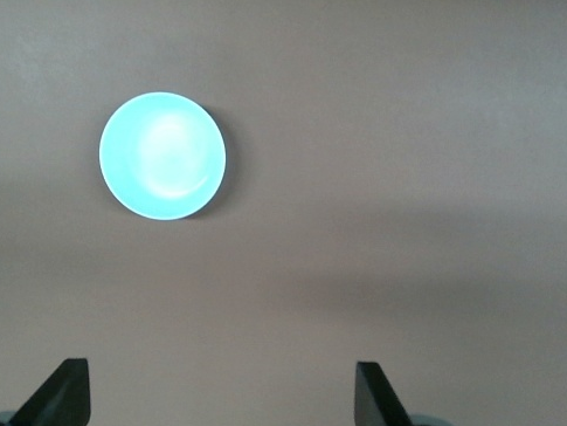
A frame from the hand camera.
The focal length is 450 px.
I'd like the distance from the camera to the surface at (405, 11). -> 0.449 m
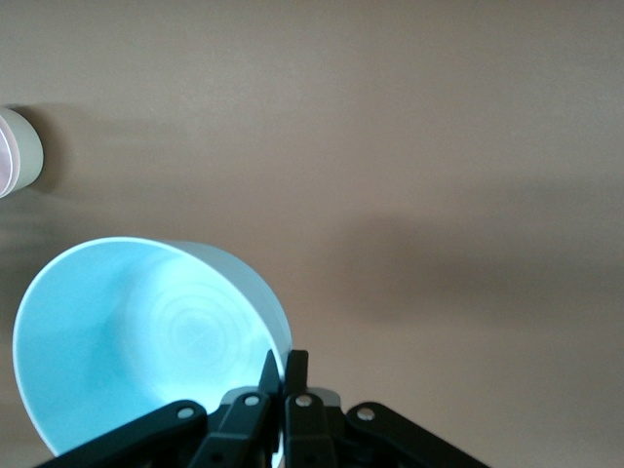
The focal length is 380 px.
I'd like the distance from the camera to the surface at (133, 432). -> 0.101 m
